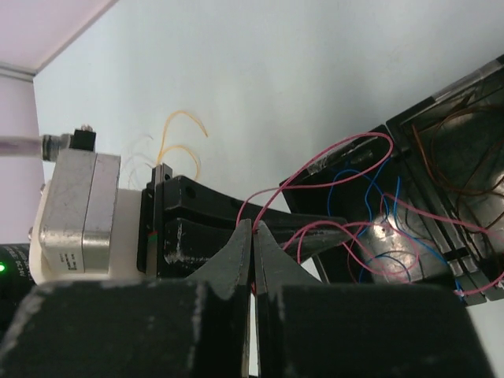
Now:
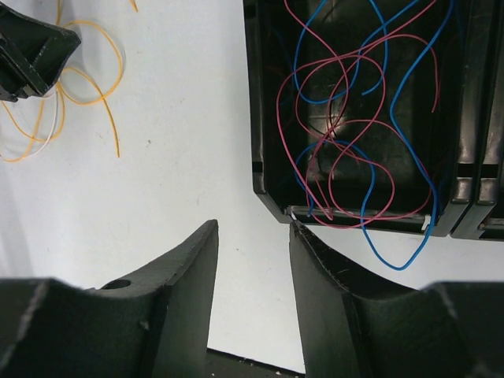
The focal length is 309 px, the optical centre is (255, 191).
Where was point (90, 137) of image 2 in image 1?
hidden
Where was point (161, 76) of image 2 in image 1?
[222, 171]
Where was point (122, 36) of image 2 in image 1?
[198, 151]
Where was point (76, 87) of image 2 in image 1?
hidden
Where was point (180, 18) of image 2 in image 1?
[232, 137]
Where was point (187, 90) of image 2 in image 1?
[238, 177]
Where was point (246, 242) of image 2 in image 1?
hidden
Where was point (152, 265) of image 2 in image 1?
on the gripper
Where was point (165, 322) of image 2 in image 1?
on the gripper
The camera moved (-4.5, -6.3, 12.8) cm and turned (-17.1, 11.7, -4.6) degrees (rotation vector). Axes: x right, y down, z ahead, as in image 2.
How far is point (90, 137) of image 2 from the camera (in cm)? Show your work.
In image 1: hidden, so can't triangulate
Depth ≈ 35.2 cm
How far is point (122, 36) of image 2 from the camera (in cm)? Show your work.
In image 1: (198, 151)
Lens distortion: small
Corrected for the turn = (198, 151) rotated by (17.1, -11.7, 4.6) degrees = (128, 36)
Parallax in x = 128 − 122 = 6 px, too small to triangulate
Depth ≈ 30.0 cm
